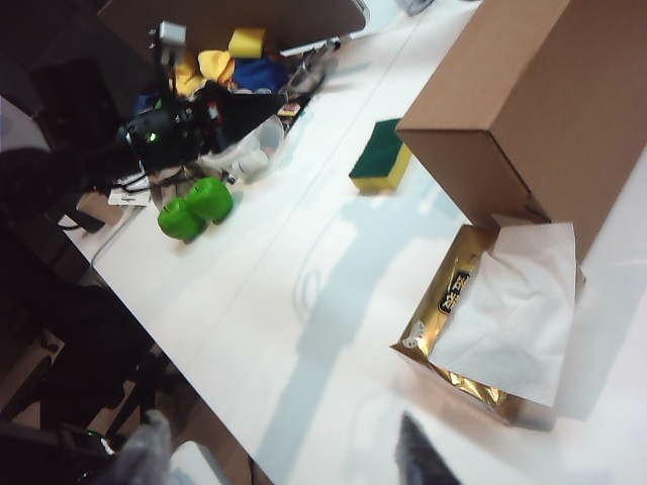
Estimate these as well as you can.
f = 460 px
* **estimated depth of the point at (571,103):** 328 millimetres.
* **the point at (353,231) z distance from camera:** 607 millimetres.
* **far object the point at (9,89) vs the point at (350,343):** The point at (9,89).
* **closer to camera (the point at (61,350) vs the point at (622,197)):** The point at (622,197).
* **sensor-to-point at (174,415) distance:** 2029 millimetres.
* **the point at (174,415) to the point at (61,350) dist:** 595 millimetres.
* **3D distance between the point at (350,343) and the point at (622,197):** 293 millimetres.
* **3D distance between the point at (9,89) and the point at (353,231):** 3528 millimetres.
